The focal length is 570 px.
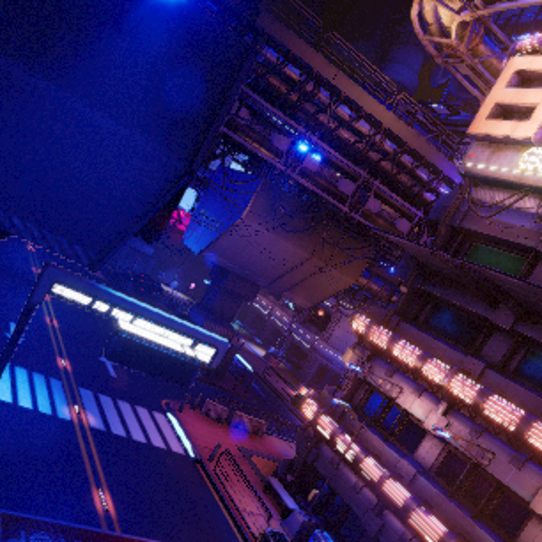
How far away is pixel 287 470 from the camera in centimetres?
2712

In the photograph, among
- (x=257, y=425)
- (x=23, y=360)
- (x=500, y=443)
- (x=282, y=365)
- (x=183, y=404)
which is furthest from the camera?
(x=282, y=365)

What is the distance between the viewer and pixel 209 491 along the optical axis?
23.3 metres

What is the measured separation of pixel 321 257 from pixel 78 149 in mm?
24509

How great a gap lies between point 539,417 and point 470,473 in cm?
335

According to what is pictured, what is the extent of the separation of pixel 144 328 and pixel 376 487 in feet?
40.6

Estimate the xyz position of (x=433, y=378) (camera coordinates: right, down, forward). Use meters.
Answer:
(6.10, 4.25, 22.00)

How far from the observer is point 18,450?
1837cm

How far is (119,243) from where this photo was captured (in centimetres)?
1410

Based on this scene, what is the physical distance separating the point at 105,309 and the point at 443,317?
15899 millimetres

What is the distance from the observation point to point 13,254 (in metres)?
44.3

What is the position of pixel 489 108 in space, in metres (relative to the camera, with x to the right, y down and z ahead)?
(8.65, -6.31, 24.62)

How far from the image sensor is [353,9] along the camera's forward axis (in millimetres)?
78483

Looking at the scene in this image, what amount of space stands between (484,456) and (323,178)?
1835 cm

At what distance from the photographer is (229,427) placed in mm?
31840

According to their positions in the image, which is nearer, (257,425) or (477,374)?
(477,374)

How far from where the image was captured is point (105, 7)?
1067cm

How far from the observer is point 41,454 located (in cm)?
1894

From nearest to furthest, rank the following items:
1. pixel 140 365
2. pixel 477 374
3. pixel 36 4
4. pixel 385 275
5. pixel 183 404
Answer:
1. pixel 36 4
2. pixel 140 365
3. pixel 477 374
4. pixel 183 404
5. pixel 385 275

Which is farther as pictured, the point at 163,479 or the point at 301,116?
the point at 301,116

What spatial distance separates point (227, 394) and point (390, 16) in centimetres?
5248

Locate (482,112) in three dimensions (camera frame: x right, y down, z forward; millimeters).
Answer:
(8454, -6235, 24849)

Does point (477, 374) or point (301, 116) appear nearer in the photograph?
point (477, 374)
